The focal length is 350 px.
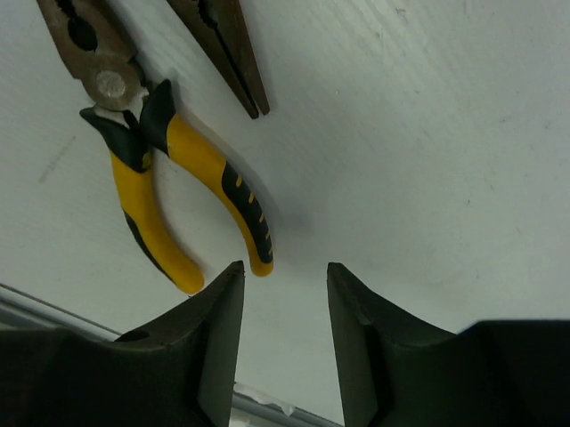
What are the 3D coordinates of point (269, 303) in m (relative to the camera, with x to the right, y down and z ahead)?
(-0.012, 0.051, 0.203)

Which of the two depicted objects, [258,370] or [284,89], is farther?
[258,370]

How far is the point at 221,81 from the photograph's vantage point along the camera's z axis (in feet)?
0.409

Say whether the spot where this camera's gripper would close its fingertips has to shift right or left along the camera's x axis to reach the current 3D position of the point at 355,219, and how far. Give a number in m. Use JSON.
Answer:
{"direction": "right", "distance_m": 0.034}

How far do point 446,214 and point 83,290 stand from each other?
192mm

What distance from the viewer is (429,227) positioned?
0.176 meters

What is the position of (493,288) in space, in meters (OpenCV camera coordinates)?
(0.124, 0.044, 0.211)

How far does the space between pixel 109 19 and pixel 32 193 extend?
0.279 feet

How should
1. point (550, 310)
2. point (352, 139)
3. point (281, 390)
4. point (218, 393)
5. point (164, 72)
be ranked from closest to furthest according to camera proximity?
point (218, 393) < point (164, 72) < point (352, 139) < point (550, 310) < point (281, 390)

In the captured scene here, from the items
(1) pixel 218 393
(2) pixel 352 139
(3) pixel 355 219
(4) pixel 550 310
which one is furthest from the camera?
(4) pixel 550 310

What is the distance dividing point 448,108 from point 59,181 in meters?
0.161

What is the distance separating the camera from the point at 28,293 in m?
0.183

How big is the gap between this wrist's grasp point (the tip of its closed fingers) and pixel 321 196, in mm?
38

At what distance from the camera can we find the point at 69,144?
0.441 feet

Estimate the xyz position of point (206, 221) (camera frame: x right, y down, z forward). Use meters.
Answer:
(-0.039, 0.002, 0.162)

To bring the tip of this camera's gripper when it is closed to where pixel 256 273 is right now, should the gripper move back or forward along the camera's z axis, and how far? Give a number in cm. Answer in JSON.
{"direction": "forward", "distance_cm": 2.0}

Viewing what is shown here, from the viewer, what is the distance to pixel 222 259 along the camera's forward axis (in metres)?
0.178

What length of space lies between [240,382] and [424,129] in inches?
8.46

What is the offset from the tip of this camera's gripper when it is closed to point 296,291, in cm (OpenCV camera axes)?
(0.6, 1.9, 4.9)

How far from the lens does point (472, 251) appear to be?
190mm

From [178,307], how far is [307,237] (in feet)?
0.292

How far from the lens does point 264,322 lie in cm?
21.4

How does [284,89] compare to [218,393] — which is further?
[284,89]

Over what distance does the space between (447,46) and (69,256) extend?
0.619ft

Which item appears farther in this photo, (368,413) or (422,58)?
(422,58)

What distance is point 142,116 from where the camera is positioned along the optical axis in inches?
4.69

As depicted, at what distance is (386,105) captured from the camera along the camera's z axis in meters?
0.135
